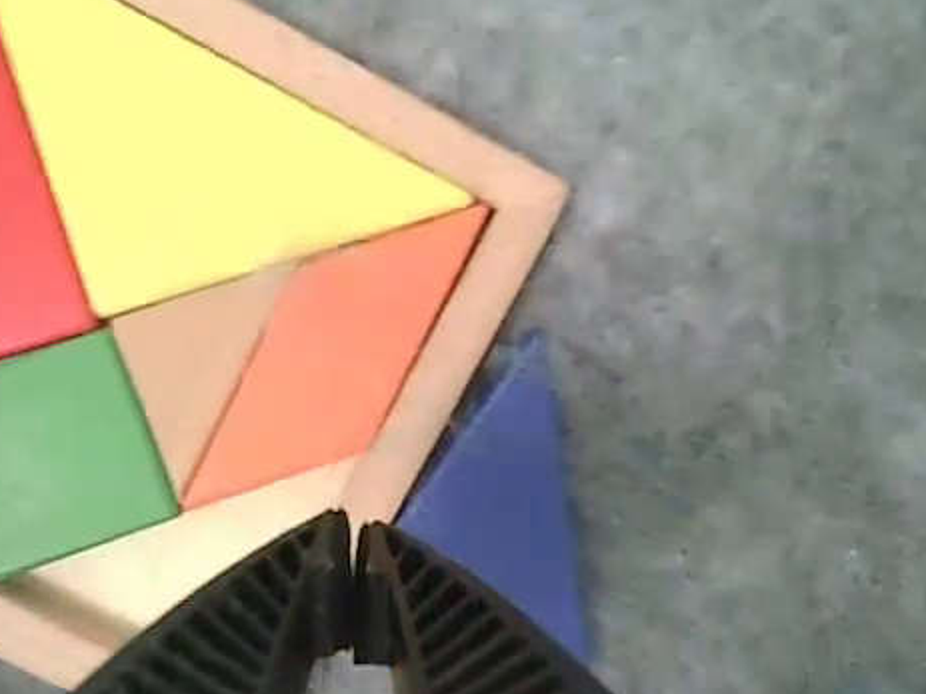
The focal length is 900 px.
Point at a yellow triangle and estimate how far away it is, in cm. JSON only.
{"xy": [191, 149], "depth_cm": 15.5}
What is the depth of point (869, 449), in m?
0.173
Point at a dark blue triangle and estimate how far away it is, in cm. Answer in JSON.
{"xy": [507, 499], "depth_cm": 16.3}
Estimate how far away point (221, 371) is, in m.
0.158
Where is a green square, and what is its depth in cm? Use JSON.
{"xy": [49, 453], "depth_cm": 15.7}
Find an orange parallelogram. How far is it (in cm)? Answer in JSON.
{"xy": [343, 351], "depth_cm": 15.9}
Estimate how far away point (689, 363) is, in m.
0.170
